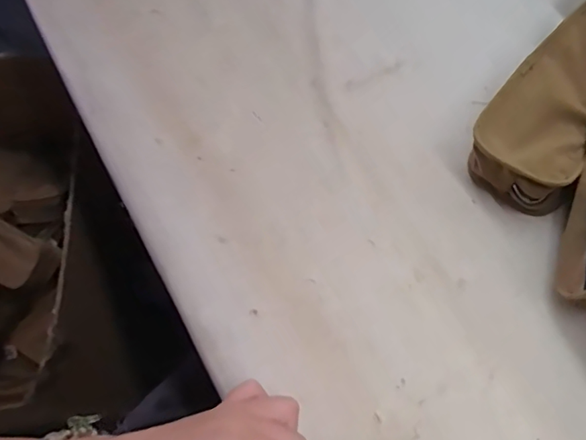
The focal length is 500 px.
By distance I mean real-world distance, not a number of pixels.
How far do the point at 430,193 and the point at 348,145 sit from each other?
3.38 inches

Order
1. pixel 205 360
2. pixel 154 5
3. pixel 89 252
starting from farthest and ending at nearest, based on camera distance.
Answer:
pixel 89 252, pixel 154 5, pixel 205 360

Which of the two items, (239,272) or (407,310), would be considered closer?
(407,310)

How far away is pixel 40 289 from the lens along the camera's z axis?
1.023 meters

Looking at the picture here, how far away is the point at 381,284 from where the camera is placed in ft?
1.261

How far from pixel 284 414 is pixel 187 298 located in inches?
5.10

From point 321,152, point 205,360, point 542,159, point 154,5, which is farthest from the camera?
point 154,5

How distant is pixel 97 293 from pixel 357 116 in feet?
1.792

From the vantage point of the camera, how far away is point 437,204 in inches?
15.86

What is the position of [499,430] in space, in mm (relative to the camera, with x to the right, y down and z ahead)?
(141, 144, 327)

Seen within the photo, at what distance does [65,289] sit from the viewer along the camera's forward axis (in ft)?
2.759

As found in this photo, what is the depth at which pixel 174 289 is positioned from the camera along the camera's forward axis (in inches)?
16.48

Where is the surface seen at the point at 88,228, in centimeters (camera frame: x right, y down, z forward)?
(-31.0, 1.1, 85.5)

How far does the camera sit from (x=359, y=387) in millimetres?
355

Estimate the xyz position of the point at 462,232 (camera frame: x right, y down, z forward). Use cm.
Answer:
(13.7, 1.1, 38.6)

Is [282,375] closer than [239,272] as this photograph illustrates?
Yes

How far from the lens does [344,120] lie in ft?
1.469

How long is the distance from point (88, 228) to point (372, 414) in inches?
25.06

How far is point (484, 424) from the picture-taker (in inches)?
13.02

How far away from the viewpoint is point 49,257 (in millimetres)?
1005

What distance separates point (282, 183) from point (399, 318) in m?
0.156

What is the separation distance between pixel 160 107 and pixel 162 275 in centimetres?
17.4
